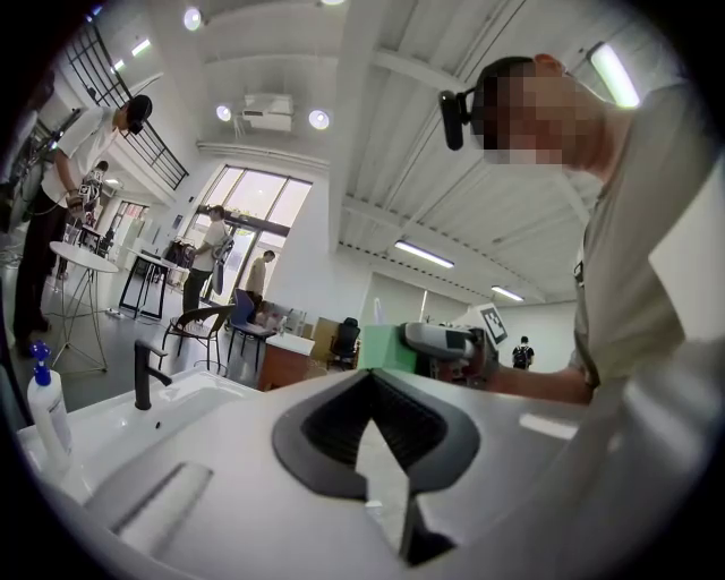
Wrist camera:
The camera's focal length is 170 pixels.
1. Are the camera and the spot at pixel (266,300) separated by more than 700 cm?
no
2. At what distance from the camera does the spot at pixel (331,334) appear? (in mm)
Close to 3985 mm.
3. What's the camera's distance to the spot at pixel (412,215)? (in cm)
It's roughly 255.5 cm from the lens.
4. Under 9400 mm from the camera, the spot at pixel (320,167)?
yes
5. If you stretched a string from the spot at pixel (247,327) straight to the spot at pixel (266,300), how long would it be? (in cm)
Approximately 222.4 cm.
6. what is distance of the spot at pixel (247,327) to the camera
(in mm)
It's roughly 1701 mm from the lens.
